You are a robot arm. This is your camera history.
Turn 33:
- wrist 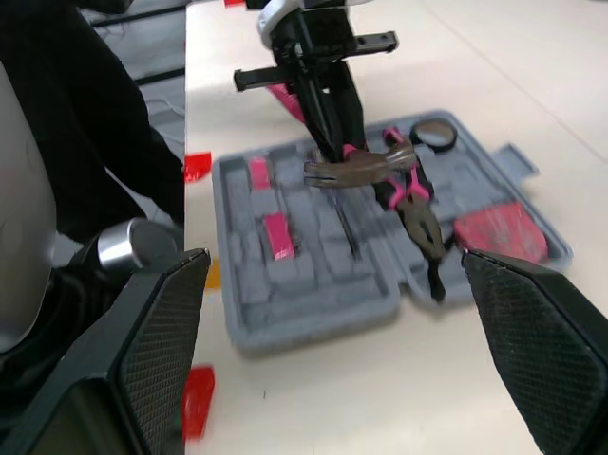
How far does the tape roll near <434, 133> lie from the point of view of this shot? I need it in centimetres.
35.8 centimeters.
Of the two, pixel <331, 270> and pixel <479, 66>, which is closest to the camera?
Pixel <331, 270>.
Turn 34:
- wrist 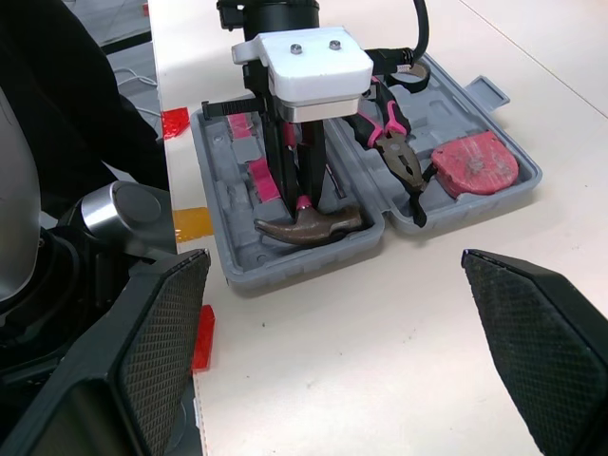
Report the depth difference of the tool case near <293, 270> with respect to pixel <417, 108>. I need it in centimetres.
-8.3 centimeters.
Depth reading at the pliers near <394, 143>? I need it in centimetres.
30.7 centimeters.
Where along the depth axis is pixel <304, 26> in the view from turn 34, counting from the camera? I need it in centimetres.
21.4 centimeters.
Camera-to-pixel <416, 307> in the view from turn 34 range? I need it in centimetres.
23.9 centimeters.
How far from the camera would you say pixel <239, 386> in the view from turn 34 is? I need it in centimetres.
22.6 centimeters.
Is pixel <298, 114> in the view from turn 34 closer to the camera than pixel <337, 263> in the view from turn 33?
Yep.
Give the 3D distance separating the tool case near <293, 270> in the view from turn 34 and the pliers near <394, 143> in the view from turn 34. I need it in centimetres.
14.0 centimeters.
